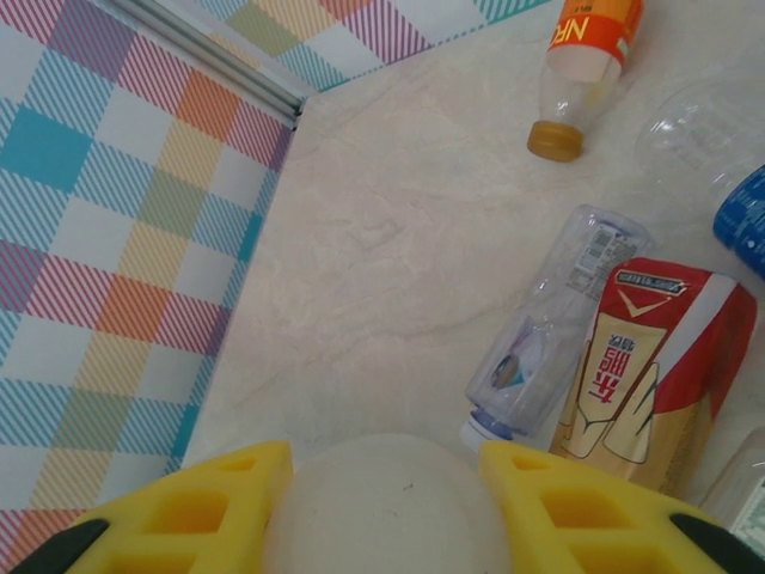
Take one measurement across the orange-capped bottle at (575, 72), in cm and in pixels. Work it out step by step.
Actual span ≈ 5.4 cm
Opposite edges: (545, 61), (613, 86)
Span in the image = √((613 − 545)² + (86 − 61)²) = 72 px
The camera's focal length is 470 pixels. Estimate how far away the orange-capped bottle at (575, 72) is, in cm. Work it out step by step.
Depth = focal length × actual span ÷ span in the image = 470 × 5.4 ÷ 72 = 35.2 cm
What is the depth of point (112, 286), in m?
0.693
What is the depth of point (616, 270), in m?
0.268
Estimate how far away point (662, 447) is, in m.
0.229
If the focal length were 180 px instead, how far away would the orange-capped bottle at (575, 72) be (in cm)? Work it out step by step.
Depth = focal length × actual span ÷ span in the image = 180 × 5.4 ÷ 72 = 13.5 cm
